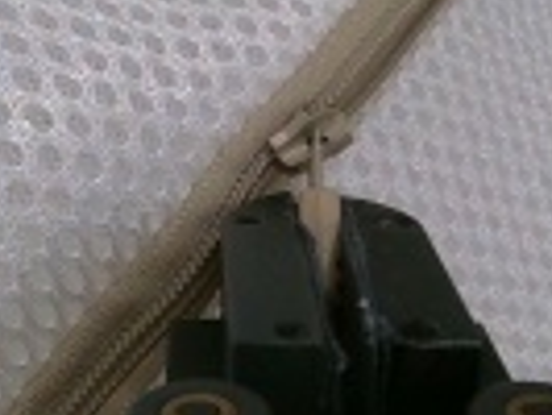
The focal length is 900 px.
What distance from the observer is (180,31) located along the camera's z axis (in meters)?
0.101

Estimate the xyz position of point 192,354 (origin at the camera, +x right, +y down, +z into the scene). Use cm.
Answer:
(-0.8, 1.4, 8.6)

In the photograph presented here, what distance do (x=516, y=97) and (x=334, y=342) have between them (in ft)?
0.290

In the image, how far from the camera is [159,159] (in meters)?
0.098

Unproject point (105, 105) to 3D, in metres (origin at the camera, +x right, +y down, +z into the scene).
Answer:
(-0.018, -0.011, 0.096)

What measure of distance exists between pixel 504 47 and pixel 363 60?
2.27 inches

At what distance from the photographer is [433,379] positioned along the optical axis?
0.250ft

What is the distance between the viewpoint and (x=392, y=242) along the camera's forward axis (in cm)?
9.4

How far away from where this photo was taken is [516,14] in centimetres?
16.4

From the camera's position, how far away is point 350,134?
11.0cm

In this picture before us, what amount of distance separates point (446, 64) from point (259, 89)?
58 mm

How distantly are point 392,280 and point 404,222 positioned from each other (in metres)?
0.015

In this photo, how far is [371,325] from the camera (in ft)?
0.257

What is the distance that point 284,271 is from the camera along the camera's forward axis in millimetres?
88

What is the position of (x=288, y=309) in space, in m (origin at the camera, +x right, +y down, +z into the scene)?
(0.001, 0.009, 0.082)

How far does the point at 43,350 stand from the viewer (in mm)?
96
